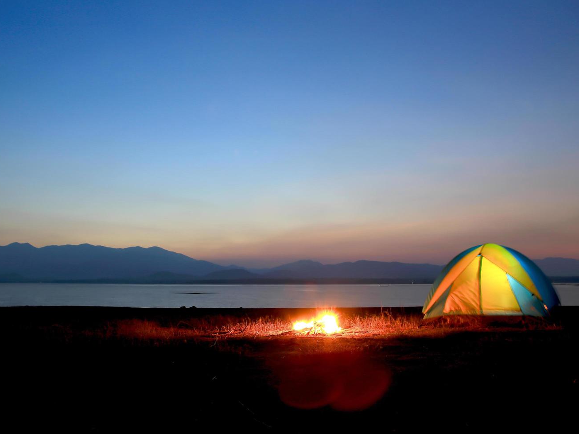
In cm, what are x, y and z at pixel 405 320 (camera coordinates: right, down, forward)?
(371, 334, 1505)

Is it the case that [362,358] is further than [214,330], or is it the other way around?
[214,330]

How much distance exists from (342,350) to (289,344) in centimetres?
151

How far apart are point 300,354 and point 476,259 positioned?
28.5 feet

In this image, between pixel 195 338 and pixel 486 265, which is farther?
pixel 486 265

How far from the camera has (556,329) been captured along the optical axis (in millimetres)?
12178

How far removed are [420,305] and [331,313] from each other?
2129 cm

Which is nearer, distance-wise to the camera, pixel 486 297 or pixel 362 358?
pixel 362 358

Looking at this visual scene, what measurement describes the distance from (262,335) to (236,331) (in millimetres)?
994

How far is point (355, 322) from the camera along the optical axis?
1449 centimetres

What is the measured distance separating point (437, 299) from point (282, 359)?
27.8 ft

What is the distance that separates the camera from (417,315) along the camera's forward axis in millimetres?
18786

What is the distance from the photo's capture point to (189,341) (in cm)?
1022

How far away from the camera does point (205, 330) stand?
43.5 ft

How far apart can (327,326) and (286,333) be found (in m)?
1.23

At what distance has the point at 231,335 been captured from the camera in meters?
11.8

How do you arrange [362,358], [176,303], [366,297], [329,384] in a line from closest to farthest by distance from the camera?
[329,384]
[362,358]
[176,303]
[366,297]

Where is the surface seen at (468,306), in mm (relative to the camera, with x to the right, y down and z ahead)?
(5577, 2809, 14713)

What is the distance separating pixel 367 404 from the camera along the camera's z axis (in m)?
5.56

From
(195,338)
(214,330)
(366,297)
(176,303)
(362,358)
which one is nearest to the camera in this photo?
(362,358)

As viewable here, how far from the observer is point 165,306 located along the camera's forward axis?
36.0 metres

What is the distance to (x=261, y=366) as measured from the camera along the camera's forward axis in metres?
7.73

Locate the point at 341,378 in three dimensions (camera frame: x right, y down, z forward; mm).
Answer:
(758, 2371, 6835)
